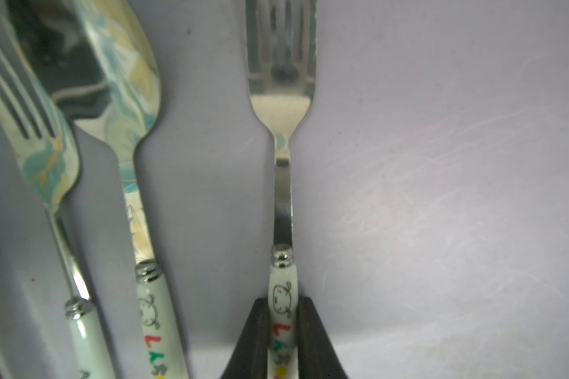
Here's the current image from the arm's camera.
Please check if the fingers are aligned to the spoon located at (x=84, y=45) within 2 in. Answer yes or no. no
Operator question: is the fork located at (x=38, y=134) on the right of the gripper? Answer yes or no. no
